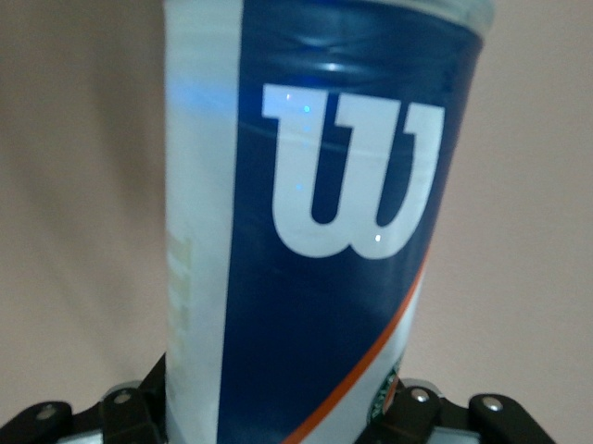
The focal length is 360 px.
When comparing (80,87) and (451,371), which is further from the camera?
(451,371)

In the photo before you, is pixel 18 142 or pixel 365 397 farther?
pixel 18 142

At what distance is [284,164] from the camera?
90 millimetres

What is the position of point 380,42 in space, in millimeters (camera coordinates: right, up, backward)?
(21, 48, -93)

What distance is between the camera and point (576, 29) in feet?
0.559

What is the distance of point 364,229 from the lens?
96 millimetres

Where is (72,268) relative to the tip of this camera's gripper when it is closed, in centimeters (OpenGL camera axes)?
(-11.3, 3.5, -3.1)

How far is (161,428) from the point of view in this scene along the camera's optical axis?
0.336 ft

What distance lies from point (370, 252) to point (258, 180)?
36 mm

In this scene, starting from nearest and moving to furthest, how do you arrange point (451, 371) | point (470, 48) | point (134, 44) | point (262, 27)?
point (262, 27), point (470, 48), point (134, 44), point (451, 371)

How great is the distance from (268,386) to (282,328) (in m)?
0.015

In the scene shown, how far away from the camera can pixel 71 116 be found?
0.178 m

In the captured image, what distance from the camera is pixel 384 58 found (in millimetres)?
94

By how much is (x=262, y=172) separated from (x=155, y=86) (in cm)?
12.0

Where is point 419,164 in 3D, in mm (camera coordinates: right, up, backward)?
(36, 18, -107)

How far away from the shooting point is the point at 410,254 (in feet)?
0.349

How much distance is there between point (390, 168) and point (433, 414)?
0.232ft

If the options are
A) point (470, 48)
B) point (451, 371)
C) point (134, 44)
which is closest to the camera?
point (470, 48)

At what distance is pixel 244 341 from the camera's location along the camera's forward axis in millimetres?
90

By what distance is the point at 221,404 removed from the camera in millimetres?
92

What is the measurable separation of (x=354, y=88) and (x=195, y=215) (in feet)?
0.170

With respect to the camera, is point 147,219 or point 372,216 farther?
point 147,219

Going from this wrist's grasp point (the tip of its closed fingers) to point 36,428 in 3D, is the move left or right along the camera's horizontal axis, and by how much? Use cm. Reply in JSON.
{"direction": "left", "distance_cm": 5.9}

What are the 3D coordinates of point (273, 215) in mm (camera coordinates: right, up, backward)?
(-6, 2, -90)

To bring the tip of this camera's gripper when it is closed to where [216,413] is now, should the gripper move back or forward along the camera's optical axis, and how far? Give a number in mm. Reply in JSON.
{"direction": "back", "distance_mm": 71}

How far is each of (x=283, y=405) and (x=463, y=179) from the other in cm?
14.8

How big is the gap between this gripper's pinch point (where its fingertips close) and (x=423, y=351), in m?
0.095
